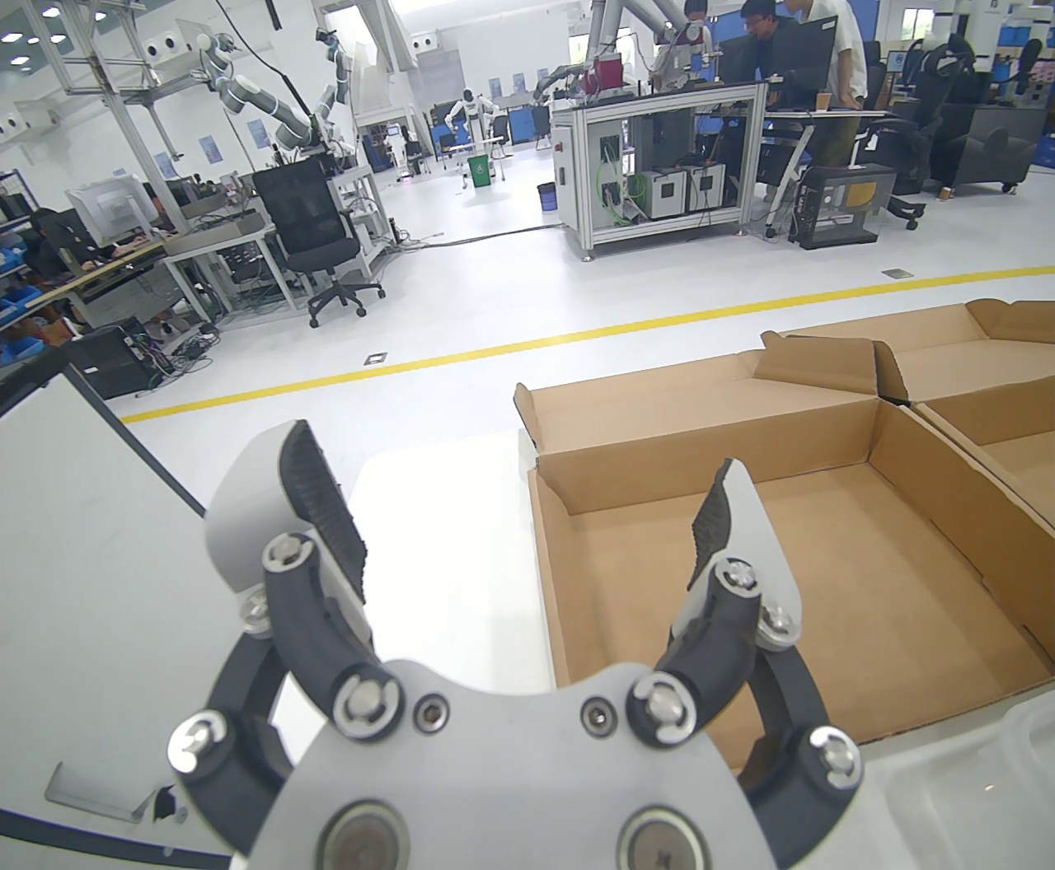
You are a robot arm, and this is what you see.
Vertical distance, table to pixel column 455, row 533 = 0 cm
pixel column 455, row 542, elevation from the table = 0 cm
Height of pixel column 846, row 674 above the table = 2 cm
